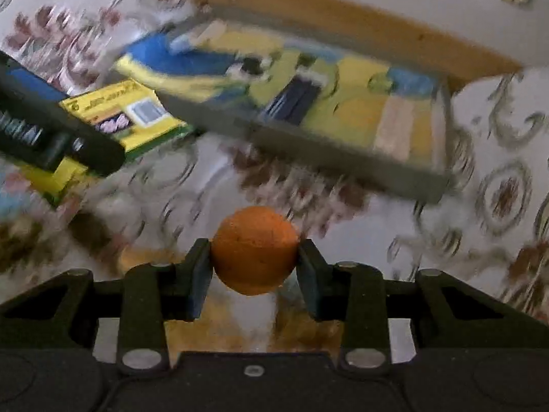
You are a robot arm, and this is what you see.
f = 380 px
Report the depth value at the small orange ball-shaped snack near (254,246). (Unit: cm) About 13.3 cm
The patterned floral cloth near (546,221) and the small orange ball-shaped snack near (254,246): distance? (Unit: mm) About 221 mm
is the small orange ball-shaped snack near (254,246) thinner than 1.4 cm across No
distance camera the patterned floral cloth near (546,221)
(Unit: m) About 0.210 m
